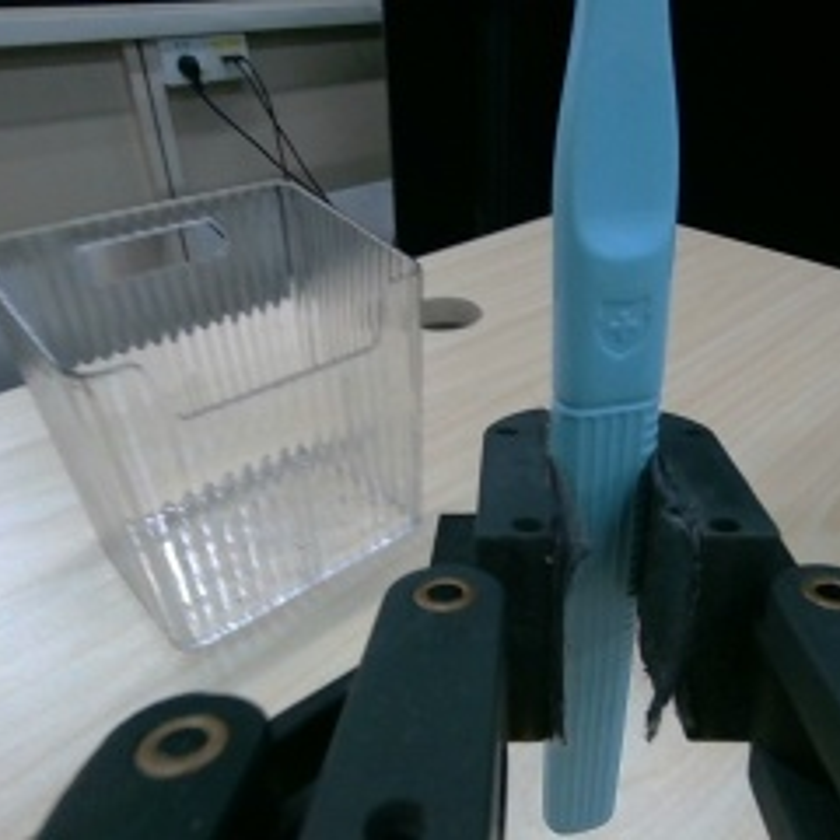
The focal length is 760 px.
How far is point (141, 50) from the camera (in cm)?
135.0
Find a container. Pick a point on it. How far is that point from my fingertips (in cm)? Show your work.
Where the fingertips would meet: pixel (596, 470), depth ≈ 11.4 cm
Container: pixel (208, 313), depth ≈ 28.7 cm
Forward = object depth - fingertip depth = 28.7 - 11.4 = 17.3 cm
Right of the fingertips ≈ -13.2 cm
Down from the fingertips ≈ -4.8 cm
Straight-line distance = √(forward² + right² + down²) = √(17.3² + (-13.2)² + (-4.8)²) = 22.3 cm
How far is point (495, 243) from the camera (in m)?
0.57
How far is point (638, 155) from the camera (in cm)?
6.4
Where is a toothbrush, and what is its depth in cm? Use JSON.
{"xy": [617, 117], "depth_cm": 6.3}
